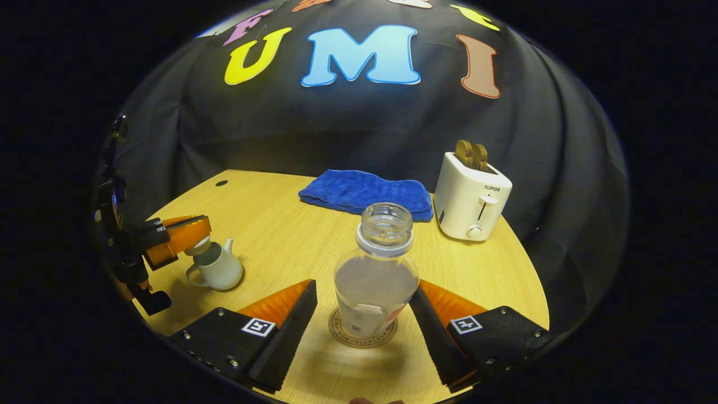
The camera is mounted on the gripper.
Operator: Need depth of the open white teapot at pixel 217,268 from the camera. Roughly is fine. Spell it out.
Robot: Eighteen centimetres
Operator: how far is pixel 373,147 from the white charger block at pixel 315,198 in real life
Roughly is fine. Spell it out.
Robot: White charger block not found
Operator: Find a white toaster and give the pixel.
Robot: 472,202
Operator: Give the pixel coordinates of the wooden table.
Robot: 291,224
